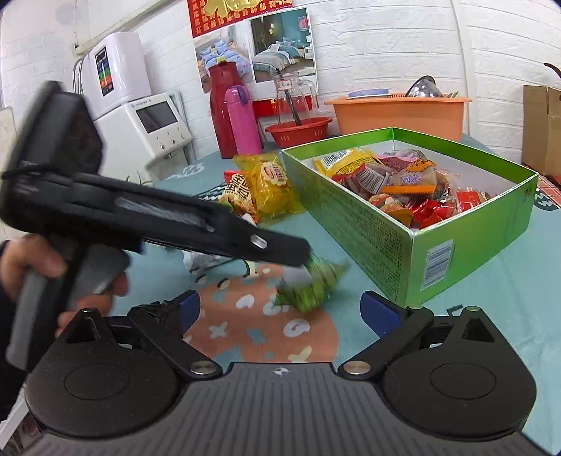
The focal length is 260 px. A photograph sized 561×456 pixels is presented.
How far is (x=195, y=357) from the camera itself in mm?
60

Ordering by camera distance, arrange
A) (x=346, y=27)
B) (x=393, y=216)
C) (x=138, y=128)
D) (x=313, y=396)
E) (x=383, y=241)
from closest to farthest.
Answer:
(x=313, y=396), (x=383, y=241), (x=393, y=216), (x=346, y=27), (x=138, y=128)

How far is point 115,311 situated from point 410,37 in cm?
87.1

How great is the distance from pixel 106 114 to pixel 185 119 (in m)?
0.306

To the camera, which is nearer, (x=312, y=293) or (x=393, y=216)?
(x=312, y=293)

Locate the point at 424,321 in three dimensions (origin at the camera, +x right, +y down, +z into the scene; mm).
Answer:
(48, 32, 76)

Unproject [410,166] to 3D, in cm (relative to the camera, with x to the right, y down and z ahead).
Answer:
(14.4, -7.1, 26.5)

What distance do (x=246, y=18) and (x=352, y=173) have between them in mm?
686

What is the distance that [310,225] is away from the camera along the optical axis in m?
0.310

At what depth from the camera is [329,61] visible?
637mm

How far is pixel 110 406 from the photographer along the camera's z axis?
3.6 cm

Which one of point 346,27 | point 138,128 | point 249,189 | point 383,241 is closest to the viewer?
point 383,241

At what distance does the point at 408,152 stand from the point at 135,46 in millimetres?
949

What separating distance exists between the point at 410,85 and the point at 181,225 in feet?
2.482

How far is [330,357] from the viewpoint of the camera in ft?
0.508

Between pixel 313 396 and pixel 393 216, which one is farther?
pixel 393 216

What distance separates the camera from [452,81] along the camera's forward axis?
1.771ft

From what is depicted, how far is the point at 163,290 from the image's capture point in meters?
0.253

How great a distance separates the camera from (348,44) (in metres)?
0.591

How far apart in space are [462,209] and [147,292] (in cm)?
31.6

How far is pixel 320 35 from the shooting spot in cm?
59.9

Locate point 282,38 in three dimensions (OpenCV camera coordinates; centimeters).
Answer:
(-0.3, -55.7, 61.5)

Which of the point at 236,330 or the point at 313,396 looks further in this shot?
the point at 236,330
